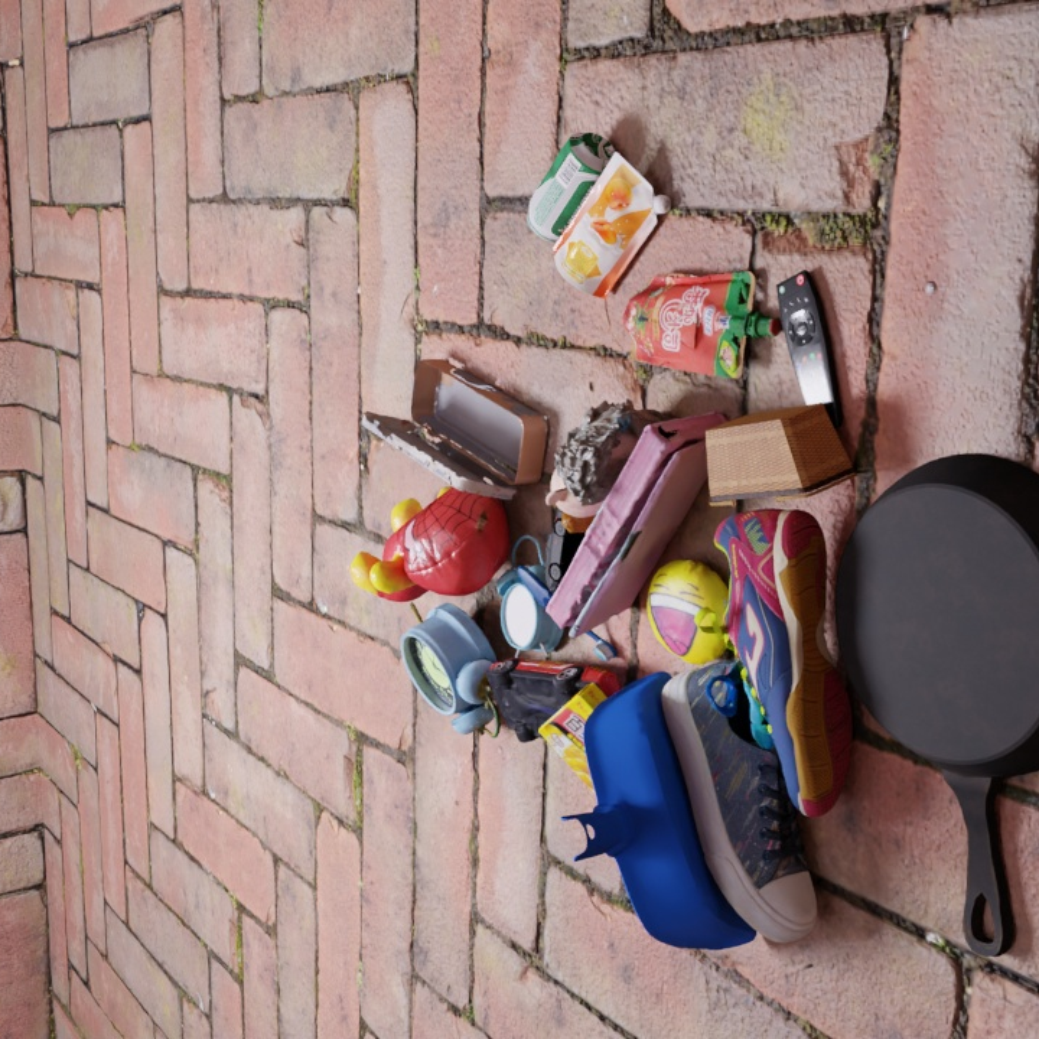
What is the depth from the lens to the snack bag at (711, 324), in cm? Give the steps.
Opposite edges: (623, 322), (779, 323)
True span parallel to the image plane ≈ 12.9 cm
Apparent span = √((779 - 623)² + (323 - 322)²) = 156 px
Focal length ≈ 1320 px
Distance from the camera = focal length × true span / apparent span = 1320 × 12.9 / 156 = 109.2 cm
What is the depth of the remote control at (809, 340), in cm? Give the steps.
Opposite edges: (796, 273), (838, 427)
True span parallel to the image plane ≈ 12.3 cm
Apparent span = √((838 - 796)² + (427 - 273)²) = 160 px
Distance from the camera = focal length × true span / apparent span = 1320 × 12.3 / 160 = 101.5 cm
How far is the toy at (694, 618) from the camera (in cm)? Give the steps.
Opposite edges: (690, 559), (690, 664)
True span parallel to the image plane ≈ 9.0 cm
Apparent span = 664 - 559 = 105 px
Distance from the camera = focal length × true span / apparent span = 1320 × 9.0 / 105 = 113.1 cm
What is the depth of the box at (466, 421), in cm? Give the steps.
Opposite edges: (368, 411), (510, 498)
True span parallel to the image plane ≈ 17.2 cm
Apparent span = √((510 - 368)² + (498 - 411)²) = 167 px
Distance from the camera = focal length × true span / apparent span = 1320 × 17.2 / 167 = 136.0 cm
